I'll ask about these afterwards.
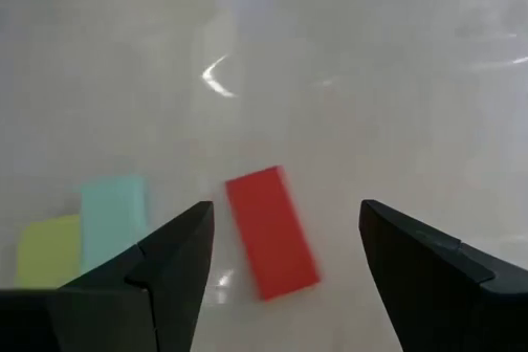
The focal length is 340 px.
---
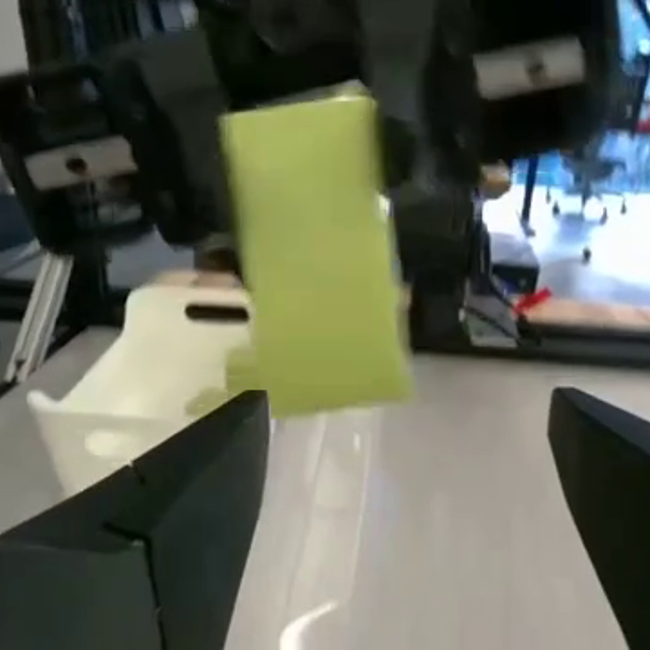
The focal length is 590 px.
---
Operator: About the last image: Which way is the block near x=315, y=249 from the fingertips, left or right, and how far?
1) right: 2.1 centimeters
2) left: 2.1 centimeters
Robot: 2
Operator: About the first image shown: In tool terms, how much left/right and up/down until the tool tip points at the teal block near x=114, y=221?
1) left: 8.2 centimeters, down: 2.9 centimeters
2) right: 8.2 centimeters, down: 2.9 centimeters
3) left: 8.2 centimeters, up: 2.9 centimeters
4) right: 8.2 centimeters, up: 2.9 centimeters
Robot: 1
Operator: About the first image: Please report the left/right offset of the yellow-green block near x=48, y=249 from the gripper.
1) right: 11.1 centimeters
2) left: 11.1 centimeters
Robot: 2
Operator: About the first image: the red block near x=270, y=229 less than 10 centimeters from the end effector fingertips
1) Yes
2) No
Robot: 1
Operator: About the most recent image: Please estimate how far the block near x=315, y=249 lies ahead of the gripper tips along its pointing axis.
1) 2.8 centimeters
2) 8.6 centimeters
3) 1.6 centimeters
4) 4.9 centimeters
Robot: 3
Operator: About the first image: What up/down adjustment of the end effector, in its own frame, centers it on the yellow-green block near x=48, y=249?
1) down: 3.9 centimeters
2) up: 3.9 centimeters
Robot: 1
